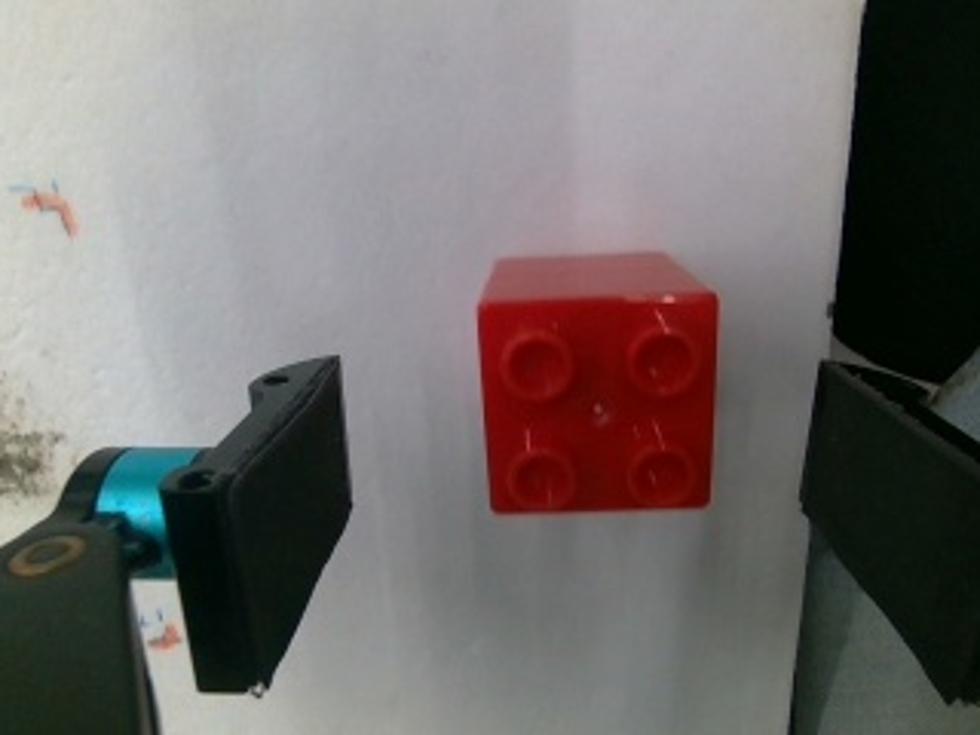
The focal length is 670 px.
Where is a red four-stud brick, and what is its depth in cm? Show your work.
Position in the image: (598, 381)
Edges: (483, 387), (716, 379)
Size in pixels = √((716 - 483)² + (387 - 379)²) = 233 px
Real size ≈ 3.3 cm
Depth = focal length · real size / size in pixels = 670 · 3.3 / 233 = 9.5 cm
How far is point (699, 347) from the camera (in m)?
0.093
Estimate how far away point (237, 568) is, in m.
0.068
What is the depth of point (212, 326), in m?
0.133
